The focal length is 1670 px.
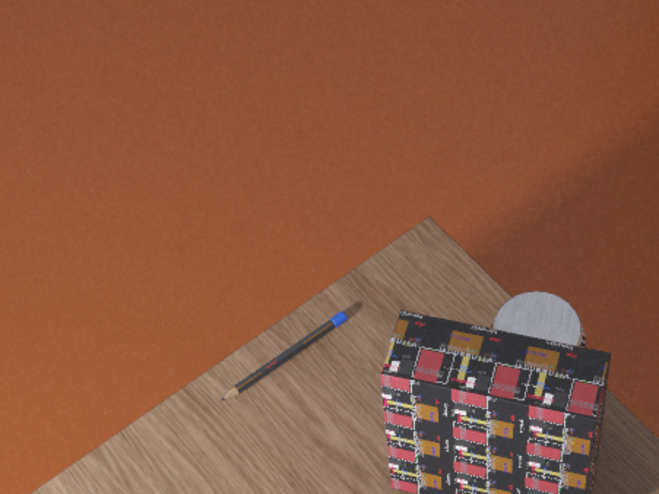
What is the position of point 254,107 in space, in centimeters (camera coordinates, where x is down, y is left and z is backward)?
(-21.5, 11.5, -256.9)

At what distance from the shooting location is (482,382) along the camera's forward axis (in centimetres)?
129.2

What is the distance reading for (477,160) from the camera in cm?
248.0

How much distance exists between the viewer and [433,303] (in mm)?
1575

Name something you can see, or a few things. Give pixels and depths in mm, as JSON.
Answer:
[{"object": "pencil", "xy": [287, 355], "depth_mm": 1544}, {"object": "box", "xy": [494, 418], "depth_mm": 1309}]

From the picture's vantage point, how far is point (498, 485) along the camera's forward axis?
4.609 ft

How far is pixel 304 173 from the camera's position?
98.05 inches

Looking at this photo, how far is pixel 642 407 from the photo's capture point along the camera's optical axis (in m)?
2.227

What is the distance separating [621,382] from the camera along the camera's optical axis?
7.384ft

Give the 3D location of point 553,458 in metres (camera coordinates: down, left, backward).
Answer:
(0.169, -0.179, -1.336)

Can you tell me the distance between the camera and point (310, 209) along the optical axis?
2.452 metres

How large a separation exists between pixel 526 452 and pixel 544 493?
6.9 centimetres

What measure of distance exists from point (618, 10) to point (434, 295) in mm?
1179
